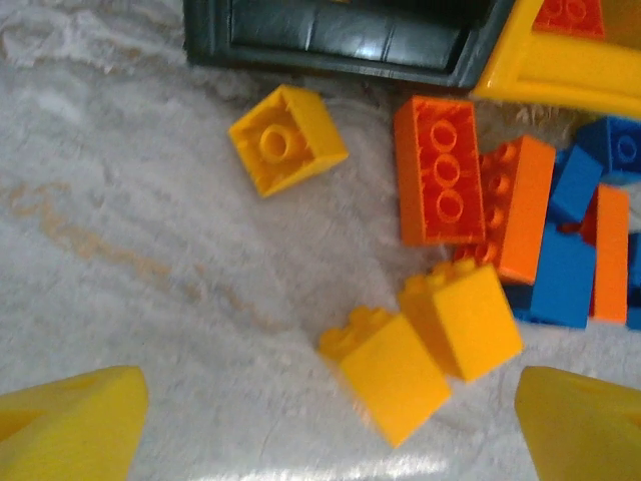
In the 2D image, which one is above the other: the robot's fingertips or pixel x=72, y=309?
Pixel x=72, y=309
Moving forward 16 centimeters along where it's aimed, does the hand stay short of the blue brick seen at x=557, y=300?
No
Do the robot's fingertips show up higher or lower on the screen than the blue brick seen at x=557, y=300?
Lower
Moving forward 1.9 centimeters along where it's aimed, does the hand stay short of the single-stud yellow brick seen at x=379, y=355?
Yes
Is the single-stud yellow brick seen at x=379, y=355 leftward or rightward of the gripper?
right
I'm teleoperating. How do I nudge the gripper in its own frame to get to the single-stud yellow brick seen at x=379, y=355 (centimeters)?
1.8 right / 2.8 down / 4.3 forward
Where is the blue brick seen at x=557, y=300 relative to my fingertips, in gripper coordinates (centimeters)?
9.9 right / 2.5 down / 7.5 forward
